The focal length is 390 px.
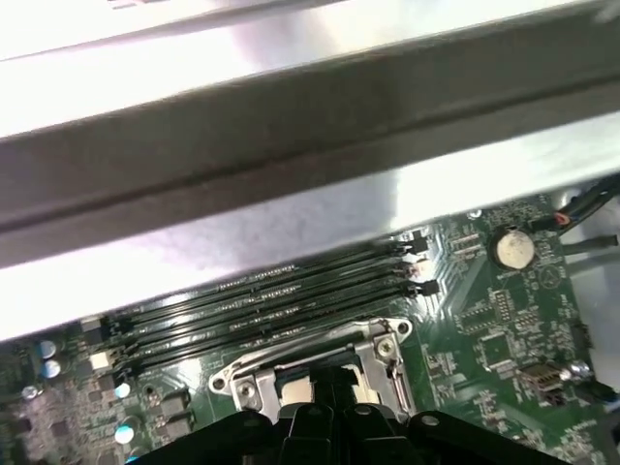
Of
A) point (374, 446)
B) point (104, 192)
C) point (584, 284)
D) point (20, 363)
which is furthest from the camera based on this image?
point (584, 284)

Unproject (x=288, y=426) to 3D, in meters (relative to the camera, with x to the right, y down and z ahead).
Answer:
(-0.006, 0.055, 0.111)

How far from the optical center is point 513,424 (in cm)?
20.1

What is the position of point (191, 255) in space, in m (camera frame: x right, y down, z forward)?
(-0.012, 0.002, 0.039)

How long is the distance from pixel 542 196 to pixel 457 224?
5.0cm

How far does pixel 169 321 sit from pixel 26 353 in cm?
6.8

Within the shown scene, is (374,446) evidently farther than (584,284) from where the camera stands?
No

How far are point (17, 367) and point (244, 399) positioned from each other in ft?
0.351

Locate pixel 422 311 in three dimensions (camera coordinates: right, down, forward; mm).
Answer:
(59, 38, 197)

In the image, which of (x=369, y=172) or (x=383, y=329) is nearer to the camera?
(x=369, y=172)

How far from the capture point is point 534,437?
20.2cm

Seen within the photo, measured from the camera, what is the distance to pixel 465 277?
20.0cm

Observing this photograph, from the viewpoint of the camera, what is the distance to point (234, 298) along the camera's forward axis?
0.187 m

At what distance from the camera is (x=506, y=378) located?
7.93 inches

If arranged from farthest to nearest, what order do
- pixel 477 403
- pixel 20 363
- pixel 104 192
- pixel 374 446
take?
pixel 477 403 > pixel 20 363 > pixel 374 446 > pixel 104 192

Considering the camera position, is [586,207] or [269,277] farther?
[586,207]

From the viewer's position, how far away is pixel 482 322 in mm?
201

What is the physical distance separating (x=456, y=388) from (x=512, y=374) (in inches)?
1.27

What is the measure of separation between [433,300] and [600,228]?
11.9 centimetres

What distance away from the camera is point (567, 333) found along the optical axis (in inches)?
8.09

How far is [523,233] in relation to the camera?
7.78 inches

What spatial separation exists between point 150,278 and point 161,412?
17.4 cm

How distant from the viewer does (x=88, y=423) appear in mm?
180
